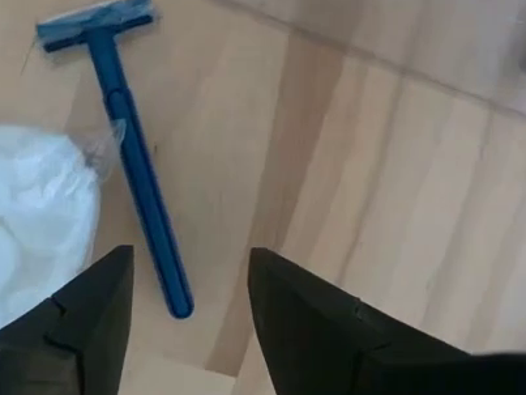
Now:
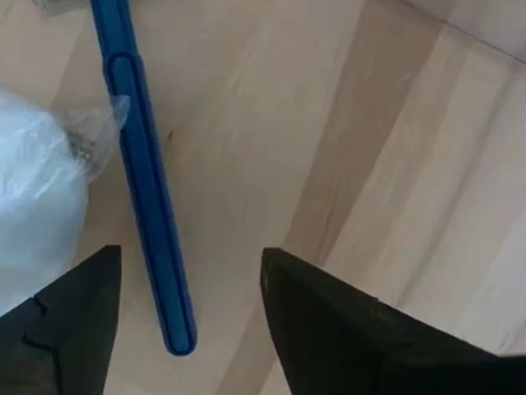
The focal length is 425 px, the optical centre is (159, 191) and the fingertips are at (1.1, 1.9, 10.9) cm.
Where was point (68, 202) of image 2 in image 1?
[87, 199]
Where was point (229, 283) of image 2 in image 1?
[215, 254]
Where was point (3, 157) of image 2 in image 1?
[38, 171]
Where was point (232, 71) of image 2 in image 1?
[197, 95]
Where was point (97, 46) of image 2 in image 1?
[97, 85]
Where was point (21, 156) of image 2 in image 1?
[51, 169]
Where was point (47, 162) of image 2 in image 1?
[70, 173]
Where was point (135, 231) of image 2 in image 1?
[137, 219]
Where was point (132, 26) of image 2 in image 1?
[122, 69]
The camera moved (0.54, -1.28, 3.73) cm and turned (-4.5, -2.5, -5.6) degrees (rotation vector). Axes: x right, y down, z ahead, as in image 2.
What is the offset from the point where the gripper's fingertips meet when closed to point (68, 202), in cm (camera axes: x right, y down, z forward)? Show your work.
Same point in image 1: (87, 199)
Lens distortion: small
Without the rotation = (87, 199) rotated by (4.5, 2.5, 5.6) degrees = (107, 160)
Disparity in y = 160 - 202 = -42 px
Pixels from centre = 160 - 191 = -31 px
Depth = (focal length * move down - pixels from centre * move ahead) / disparity = (425 * (-1.28) - (-31) * 3.73) / (-42) = (-544 - (-115.63)) / (-42) = -428.37 / (-42) = 10.2 cm
Right of the camera = (x - centre x) * depth / focal length = (68 - 159) * 10.2 / 425 = -2.2 cm
Down from the camera = (y - centre y) * depth / focal length = (202 - 191) * 10.2 / 425 = 0.3 cm
From the fingertips = (right, down, depth) - fingertips = (-2.2, 0.3, 10.2) - (1.1, 1.9, 10.9) = (-3.3, -1.6, -0.7) cm
Would closing now pinch that exact spot? maybe
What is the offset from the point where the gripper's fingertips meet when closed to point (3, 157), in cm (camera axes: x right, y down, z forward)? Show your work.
Same point in image 1: (38, 171)
Lens distortion: small
Without the rotation = (38, 171) rotated by (4.5, 2.5, 5.6) degrees = (61, 127)
Disparity in x = 61 - 3 = 58 px
Pixels from centre = 61 - 159 = -98 px
Depth = (focal length * move right - pixels from centre * move ahead) / disparity = (425 * 0.54 - (-98) * 3.73) / 58 = (229.5 - (-365.54)) / 58 = 595.04 / 58 = 10.3 cm
Right of the camera = (x - centre x) * depth / focal length = (3 - 159) * 10.3 / 425 = -3.8 cm
Down from the camera = (y - centre y) * depth / focal length = (157 - 191) * 10.3 / 425 = -0.8 cm
From the fingertips = (right, down, depth) - fingertips = (-3.8, -0.8, 10.3) - (1.1, 1.9, 10.9) = (-4.9, -2.7, -0.6) cm
Would closing now pinch that exact spot? no
